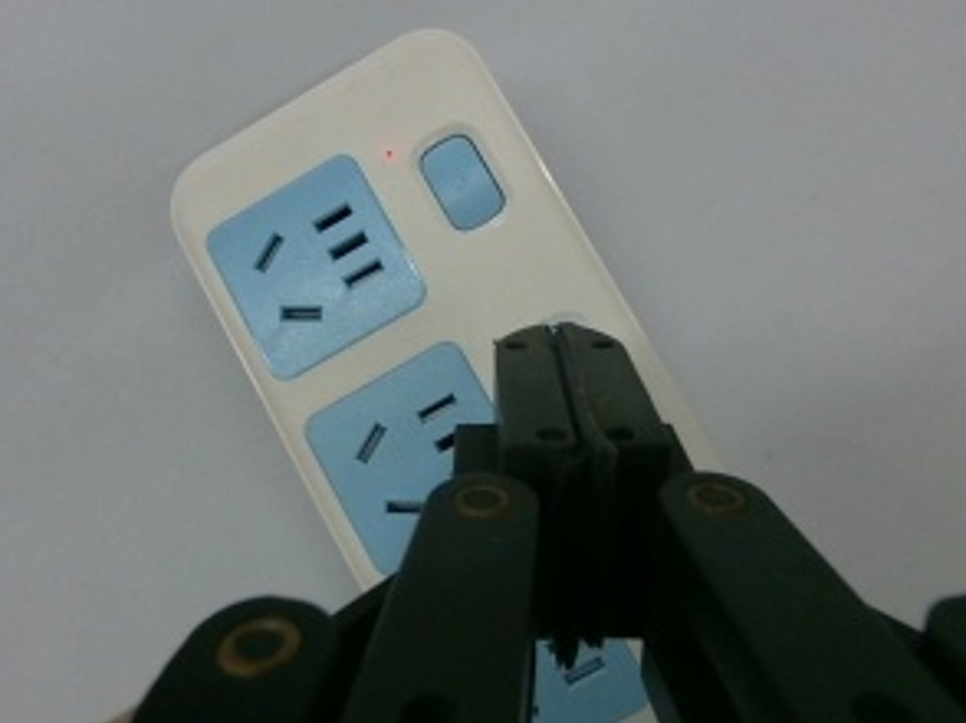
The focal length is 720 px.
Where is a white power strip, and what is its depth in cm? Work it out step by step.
Position in the image: (382, 238)
Endpoints: (276, 422), (586, 237)
Size in pixels = sqrt((586 - 276)^2 + (422 - 237)^2) = 361 px
True size: about 6.9 cm
Depth = focal length * true size / size in pixels = 720 * 6.9 / 361 = 13.8 cm
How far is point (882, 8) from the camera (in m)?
0.161
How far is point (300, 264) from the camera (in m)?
0.139
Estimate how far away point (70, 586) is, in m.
0.168
